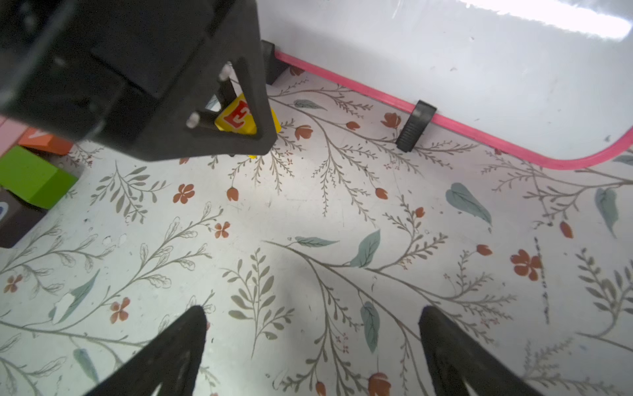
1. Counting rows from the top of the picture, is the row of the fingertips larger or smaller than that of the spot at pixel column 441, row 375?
smaller
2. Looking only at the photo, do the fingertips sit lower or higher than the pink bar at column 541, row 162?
lower
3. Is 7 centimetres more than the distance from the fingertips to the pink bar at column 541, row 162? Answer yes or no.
no
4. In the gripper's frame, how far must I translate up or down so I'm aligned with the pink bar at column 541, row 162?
up 4.2 centimetres
